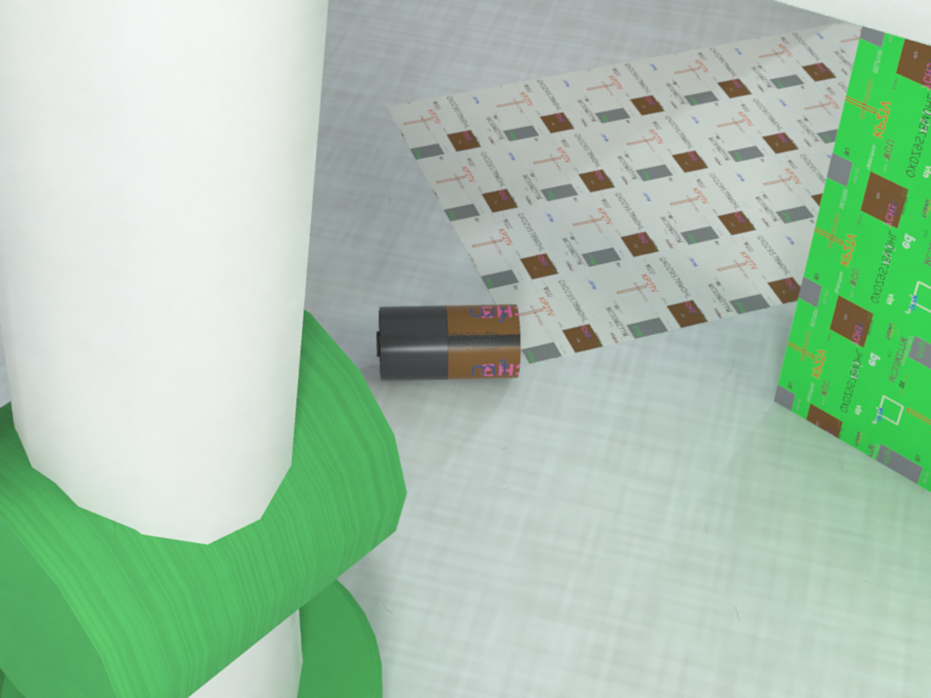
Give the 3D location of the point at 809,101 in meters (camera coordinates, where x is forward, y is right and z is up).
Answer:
(0.864, 0.189, 0.136)

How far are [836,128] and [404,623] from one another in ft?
1.312

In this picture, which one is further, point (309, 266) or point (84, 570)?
point (309, 266)

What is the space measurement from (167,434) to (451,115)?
1.579ft

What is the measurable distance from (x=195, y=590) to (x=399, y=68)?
0.500 m

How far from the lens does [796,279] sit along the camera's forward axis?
75.5cm

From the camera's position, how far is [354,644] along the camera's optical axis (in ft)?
1.815

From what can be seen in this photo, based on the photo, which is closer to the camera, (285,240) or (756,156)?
(285,240)

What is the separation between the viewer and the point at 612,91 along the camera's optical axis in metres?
0.865

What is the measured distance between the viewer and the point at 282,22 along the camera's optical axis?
12.22 inches

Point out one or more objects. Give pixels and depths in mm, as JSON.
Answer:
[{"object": "battery", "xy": [448, 342], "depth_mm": 676}]

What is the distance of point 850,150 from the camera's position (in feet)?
1.948

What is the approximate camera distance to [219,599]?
0.438 m

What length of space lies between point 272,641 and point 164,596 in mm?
79

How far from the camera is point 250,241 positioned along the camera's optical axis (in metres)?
0.352

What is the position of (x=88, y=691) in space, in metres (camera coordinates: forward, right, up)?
(0.436, -0.105, -0.095)

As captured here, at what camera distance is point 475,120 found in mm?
842

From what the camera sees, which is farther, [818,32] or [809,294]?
[818,32]
